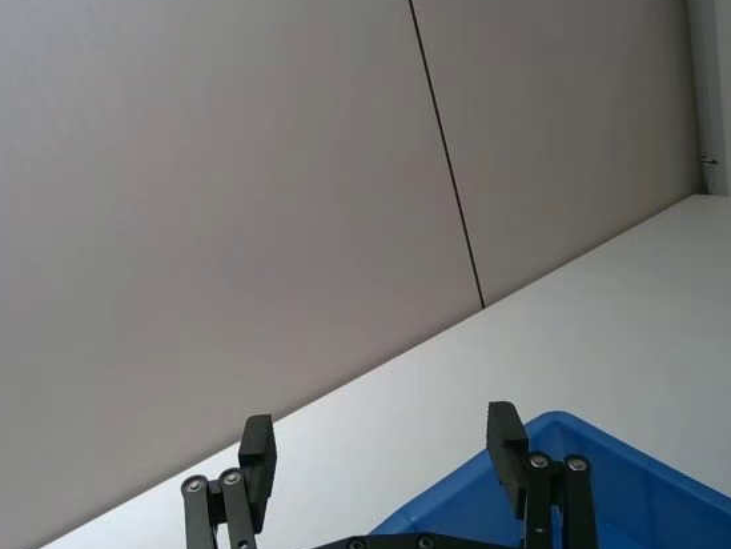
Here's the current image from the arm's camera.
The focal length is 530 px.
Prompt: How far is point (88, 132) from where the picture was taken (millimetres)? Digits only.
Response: 427

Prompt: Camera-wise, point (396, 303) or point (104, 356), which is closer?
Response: point (104, 356)

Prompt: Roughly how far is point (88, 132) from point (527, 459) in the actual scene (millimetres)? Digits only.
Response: 426

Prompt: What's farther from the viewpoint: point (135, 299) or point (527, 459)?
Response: point (135, 299)

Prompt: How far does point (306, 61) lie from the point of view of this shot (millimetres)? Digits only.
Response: 503

